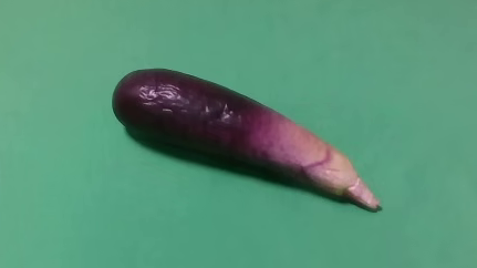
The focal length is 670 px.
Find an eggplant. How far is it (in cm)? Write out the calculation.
Location: (234, 132)
Edge pixels: (113, 93), (351, 164)
Span in the image = √((351 − 113)² + (164 − 93)²) = 248 px
Actual span ≈ 15.3 cm
Depth = focal length × actual span / span in the image = 670 × 15.3 / 248 = 41.3 cm
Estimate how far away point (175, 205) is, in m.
0.423
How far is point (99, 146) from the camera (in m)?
0.450
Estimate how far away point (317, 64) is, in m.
0.481
